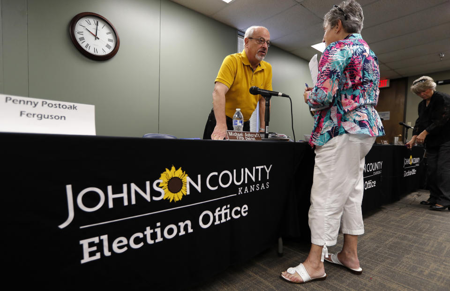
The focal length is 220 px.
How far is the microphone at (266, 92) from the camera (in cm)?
126.5
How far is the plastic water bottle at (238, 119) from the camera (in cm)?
147.9
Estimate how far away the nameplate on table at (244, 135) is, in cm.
116.4
